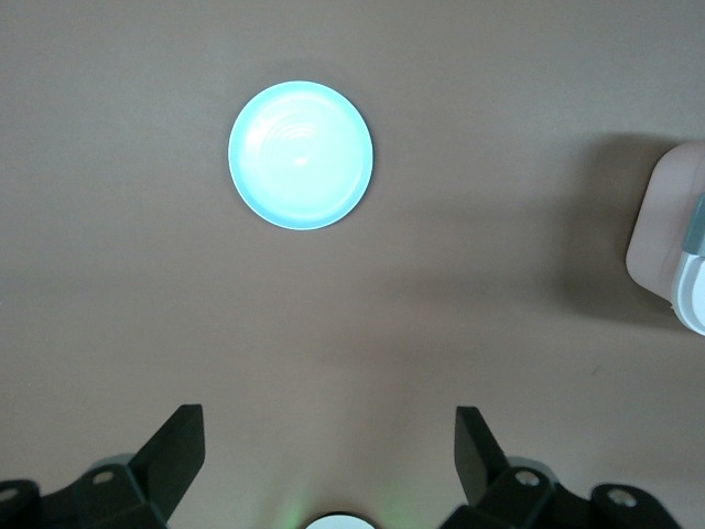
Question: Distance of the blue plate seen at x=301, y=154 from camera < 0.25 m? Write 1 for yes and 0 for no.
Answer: 0

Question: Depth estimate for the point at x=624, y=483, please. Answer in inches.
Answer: It's roughly 26.7 in from the lens.

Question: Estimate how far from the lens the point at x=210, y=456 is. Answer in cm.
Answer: The point at x=210, y=456 sits about 67.9 cm away.

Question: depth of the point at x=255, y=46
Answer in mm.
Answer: Close to 537 mm.

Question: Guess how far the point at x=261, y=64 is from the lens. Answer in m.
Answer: Around 0.542 m.

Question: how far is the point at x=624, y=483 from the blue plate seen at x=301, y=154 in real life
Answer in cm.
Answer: Somewhere around 71.4 cm.

